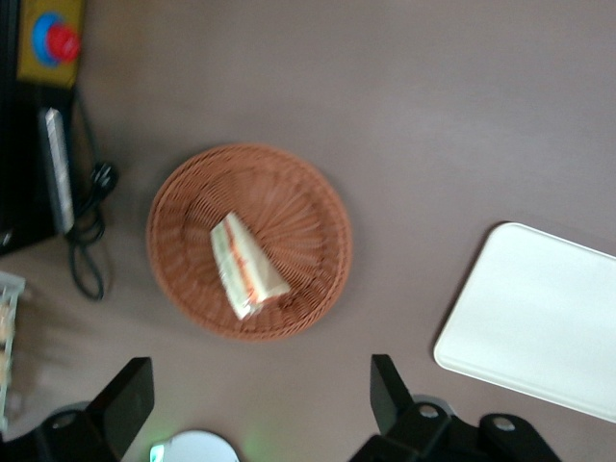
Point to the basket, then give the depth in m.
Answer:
(313,202), 0.544 m

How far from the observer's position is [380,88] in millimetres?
516

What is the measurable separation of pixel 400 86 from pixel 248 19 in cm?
22.5

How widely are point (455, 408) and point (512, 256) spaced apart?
29.0 centimetres

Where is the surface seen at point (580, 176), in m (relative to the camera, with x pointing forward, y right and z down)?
(0.538, 0.392, -0.086)

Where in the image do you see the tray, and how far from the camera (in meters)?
[539, 318], 0.598 meters

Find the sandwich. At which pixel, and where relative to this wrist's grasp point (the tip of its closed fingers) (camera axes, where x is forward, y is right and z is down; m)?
(244, 267), offset (0.337, -0.076, -0.011)

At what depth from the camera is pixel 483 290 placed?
588mm

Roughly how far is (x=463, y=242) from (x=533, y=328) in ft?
0.635

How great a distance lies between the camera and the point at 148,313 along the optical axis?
0.626m

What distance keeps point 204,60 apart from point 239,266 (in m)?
0.289

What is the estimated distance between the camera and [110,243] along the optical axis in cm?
59.5

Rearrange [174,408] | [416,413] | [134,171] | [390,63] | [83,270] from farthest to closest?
[174,408], [83,270], [134,171], [390,63], [416,413]

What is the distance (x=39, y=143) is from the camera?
1.577 feet

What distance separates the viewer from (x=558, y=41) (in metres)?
0.492

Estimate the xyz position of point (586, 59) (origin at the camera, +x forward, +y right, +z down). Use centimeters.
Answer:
(49.6, 36.8, -23.6)

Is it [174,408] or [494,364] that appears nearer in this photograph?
[494,364]

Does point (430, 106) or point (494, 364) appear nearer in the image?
point (430, 106)

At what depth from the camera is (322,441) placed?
2.246 feet

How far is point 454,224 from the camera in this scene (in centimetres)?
56.5
